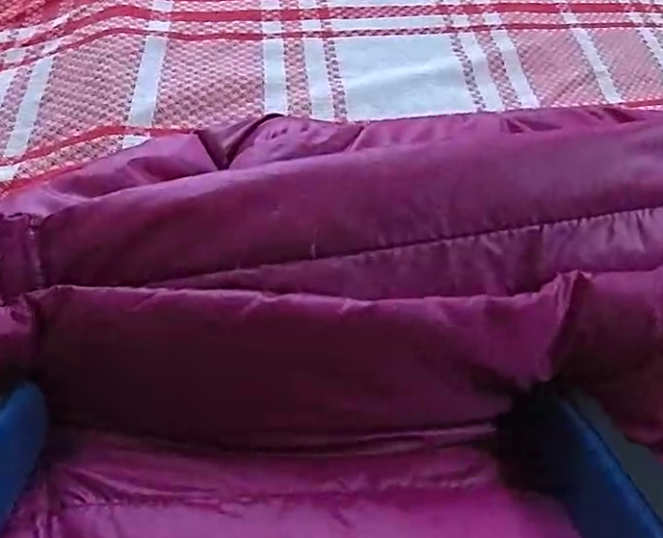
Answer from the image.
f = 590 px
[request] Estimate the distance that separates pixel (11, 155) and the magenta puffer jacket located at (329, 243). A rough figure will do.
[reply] around 102 mm
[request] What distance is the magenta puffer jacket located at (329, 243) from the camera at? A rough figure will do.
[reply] around 108 mm
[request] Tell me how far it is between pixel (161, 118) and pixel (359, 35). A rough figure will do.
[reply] around 73 mm
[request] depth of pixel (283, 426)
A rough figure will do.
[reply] around 106 mm
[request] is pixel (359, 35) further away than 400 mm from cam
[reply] nope
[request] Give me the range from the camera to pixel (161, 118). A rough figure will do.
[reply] around 158 mm
